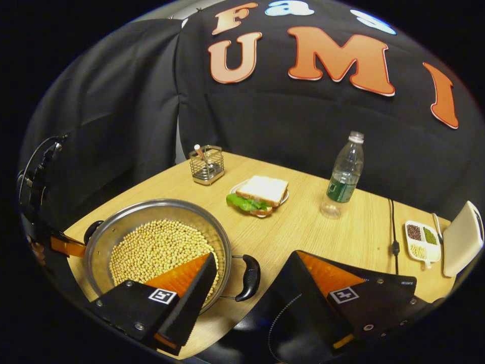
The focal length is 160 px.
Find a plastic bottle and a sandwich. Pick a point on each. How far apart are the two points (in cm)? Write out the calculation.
Plastic bottle: at (350, 161), depth: about 28.1 cm
Sandwich: at (258, 196), depth: about 36.6 cm
Offset across the image: about 20.2 cm
Depth offset = 36.6 - 28.1 = 8.5 cm
Total distance = sqrt(offset across the image^2 + depth offset^2) = sqrt(20.2^2 + 8.5^2) = 21.9 cm
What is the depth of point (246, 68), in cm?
46.7
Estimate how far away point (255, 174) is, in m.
0.552
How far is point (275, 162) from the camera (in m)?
0.678
